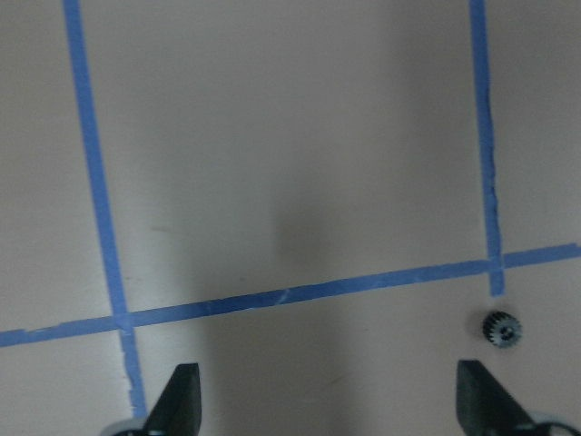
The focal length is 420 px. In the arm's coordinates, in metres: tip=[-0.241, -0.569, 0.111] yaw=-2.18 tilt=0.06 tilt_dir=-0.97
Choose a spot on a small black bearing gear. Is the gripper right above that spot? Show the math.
Small black bearing gear: pixel (501, 327)
Where the gripper would land: (309, 298)
Offset right in the image ~ 0.124 m
Offset up in the image ~ -0.022 m
Image right, in the arm's axes = (cos(yaw), sin(yaw)) = (cos(-2.18), sin(-2.18)) = (-0.572, -0.820)
Image up, in the arm's axes = (-sin(yaw), cos(yaw)) = (0.820, -0.572)
Move = offset right * image right + offset up * image up = 0.124 * (-0.572, -0.820) + (-0.022) * (0.820, -0.572) = (-0.089, -0.089) m
New position = tip + move = (-0.241, -0.569) + (-0.089, -0.089) = (-0.330, -0.658) m
Length of the move = sqrt((-0.089)**2 + (-0.089)**2) = 0.126 m
Lined up (within 0.02 m)? 0.126 >= 0.02, so no
